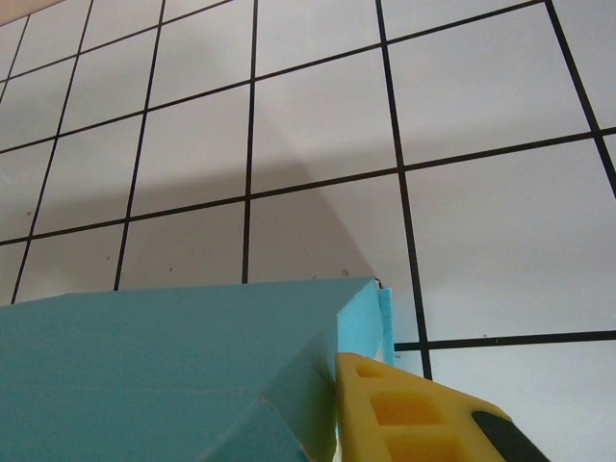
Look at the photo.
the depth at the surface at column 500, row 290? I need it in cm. 18.4 centimeters
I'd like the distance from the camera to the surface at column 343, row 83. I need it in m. 0.260 meters
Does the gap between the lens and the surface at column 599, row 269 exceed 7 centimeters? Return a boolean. True
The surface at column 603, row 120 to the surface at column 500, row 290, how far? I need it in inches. 4.2 inches
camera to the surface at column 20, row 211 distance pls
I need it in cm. 32.6 centimeters
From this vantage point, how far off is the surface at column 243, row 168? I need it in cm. 26.2 centimeters
